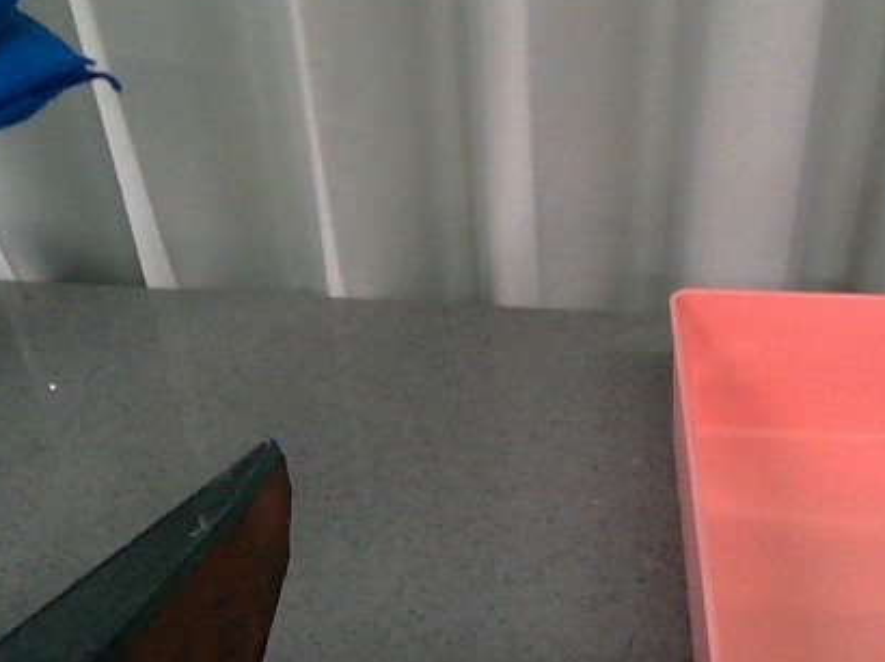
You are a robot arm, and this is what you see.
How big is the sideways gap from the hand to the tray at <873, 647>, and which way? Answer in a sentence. The horizontal offset in the image from the tool tip to the tray at <873, 647> is 14.1 centimeters right.
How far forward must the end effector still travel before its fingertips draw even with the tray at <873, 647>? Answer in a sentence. The approach depth from the fingertips to the tray at <873, 647> is about 19.2 centimeters.
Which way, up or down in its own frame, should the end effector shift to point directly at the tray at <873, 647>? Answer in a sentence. For pointing at the tray at <873, 647>, the required vertical shift in the gripper's own frame is down.
